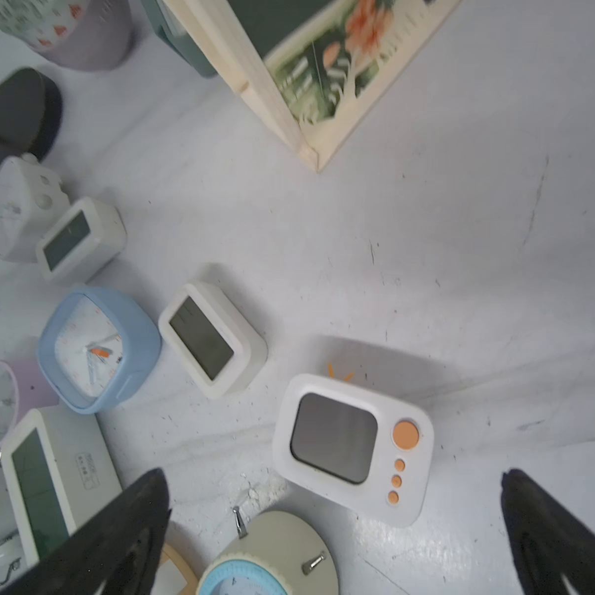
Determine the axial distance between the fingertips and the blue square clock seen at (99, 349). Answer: Roughly 17.8 cm.
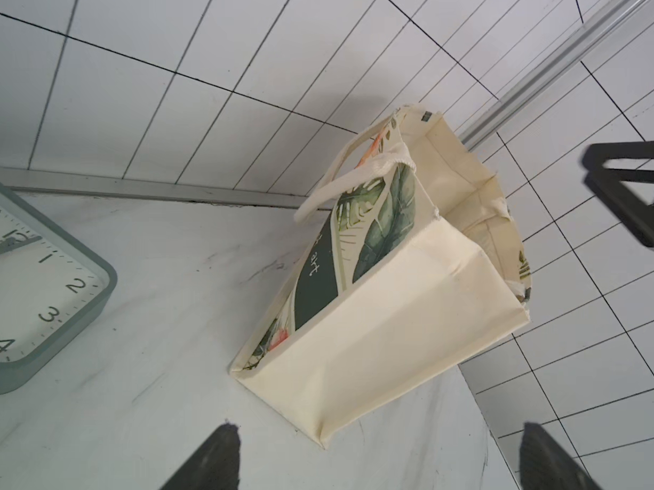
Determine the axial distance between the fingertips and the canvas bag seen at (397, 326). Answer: Roughly 18.5 cm.
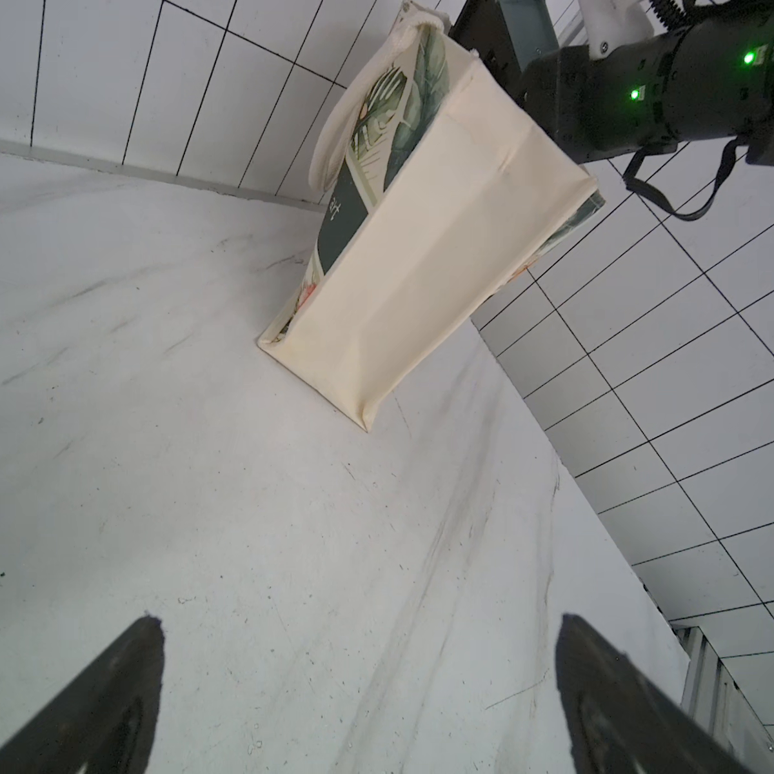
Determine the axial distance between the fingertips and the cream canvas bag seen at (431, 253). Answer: Roughly 27.9 cm.
